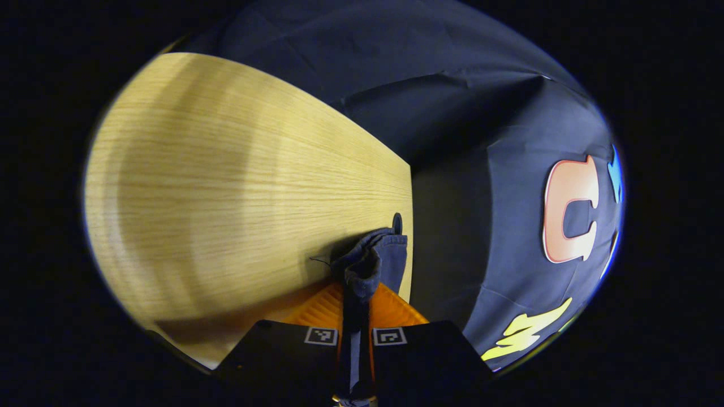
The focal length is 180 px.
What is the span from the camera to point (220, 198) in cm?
7.8

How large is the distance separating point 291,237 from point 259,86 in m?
0.13

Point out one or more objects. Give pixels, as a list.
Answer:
- bunched denim cuff [376,258]

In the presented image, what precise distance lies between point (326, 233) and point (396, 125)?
1.318 ft

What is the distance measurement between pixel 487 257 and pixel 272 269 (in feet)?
1.25

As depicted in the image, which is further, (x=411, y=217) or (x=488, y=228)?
(x=411, y=217)

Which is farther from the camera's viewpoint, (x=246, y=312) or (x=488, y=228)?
(x=488, y=228)

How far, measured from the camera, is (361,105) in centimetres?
43.4

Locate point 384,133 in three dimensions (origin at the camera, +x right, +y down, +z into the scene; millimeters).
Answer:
(64, -227, 445)

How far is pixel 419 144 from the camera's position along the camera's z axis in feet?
1.31

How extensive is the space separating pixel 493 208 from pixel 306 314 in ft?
1.22

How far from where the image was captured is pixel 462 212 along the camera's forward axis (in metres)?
0.34

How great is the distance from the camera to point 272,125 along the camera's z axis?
0.339 feet

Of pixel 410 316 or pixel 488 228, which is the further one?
pixel 488 228

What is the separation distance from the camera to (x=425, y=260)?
1.304 feet

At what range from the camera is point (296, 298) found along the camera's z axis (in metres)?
0.11

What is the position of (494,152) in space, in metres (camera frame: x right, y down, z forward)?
(0.277, -0.129, 0.285)

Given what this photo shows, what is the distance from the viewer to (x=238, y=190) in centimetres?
8.8
